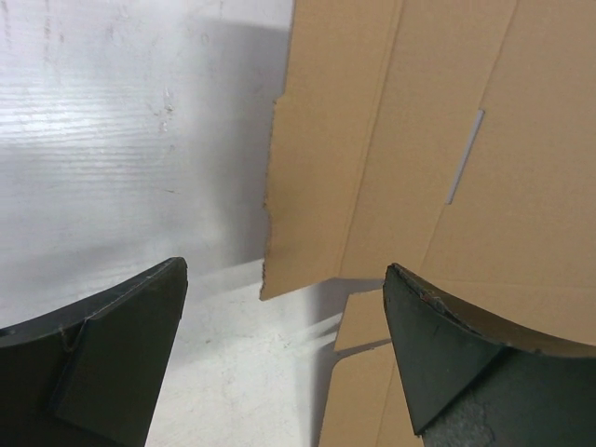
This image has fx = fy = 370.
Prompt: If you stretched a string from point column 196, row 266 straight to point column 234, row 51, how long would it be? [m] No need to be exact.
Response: Approx. 0.13 metres.

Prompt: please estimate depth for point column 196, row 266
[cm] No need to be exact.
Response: Approx. 23 centimetres.

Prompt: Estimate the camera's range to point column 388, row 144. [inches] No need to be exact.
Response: Approx. 8 inches.

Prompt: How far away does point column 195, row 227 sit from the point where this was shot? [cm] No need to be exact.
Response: Approx. 22 centimetres.

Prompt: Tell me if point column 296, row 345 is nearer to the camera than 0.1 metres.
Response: Nope.

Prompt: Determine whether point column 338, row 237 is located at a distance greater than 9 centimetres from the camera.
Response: Yep.

